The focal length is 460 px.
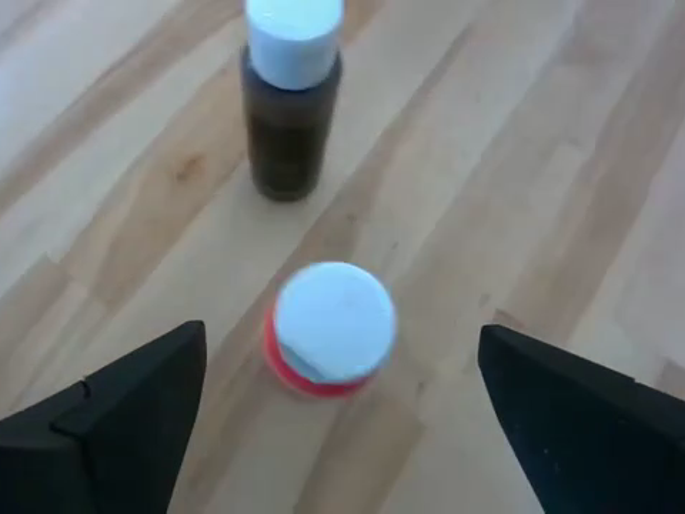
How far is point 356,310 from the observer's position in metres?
0.105

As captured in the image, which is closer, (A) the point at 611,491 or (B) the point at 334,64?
(A) the point at 611,491

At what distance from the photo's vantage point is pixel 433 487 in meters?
0.189

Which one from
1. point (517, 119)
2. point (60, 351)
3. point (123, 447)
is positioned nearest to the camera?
point (123, 447)

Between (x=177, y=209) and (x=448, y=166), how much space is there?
13.2 cm

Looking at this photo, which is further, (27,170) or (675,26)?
(675,26)

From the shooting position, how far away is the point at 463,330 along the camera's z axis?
0.687 ft

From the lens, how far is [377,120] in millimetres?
234

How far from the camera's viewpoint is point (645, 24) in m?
0.276

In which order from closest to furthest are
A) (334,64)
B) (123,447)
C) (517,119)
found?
(123,447) → (334,64) → (517,119)

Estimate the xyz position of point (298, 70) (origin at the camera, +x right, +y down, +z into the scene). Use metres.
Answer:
(-0.013, -0.054, 0.133)

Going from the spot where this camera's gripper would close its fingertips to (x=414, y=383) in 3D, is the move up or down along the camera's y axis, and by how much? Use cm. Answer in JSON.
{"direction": "down", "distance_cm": 3.4}

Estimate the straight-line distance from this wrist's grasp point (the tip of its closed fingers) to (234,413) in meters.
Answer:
0.098

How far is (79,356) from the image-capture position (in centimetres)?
18.2

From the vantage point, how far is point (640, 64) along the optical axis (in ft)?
0.876

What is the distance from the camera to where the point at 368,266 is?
21.1 cm

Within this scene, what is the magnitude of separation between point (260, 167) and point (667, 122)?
0.718ft

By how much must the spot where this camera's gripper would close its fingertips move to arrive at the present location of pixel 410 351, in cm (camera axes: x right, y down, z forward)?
(2.8, 2.1, 9.3)

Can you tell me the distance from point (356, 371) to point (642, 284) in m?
0.187

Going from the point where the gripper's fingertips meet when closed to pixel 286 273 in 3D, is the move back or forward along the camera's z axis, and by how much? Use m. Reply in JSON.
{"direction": "forward", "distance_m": 0.095}

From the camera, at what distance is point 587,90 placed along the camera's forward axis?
257mm

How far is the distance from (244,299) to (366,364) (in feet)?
0.352

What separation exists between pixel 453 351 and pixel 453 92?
133 mm

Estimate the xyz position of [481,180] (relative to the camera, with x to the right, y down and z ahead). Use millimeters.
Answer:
(67, -37, 232)

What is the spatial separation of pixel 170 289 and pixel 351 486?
11.1 centimetres

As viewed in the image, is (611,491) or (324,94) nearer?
(611,491)

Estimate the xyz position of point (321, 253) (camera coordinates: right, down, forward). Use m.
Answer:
(-0.010, -0.002, 0.210)
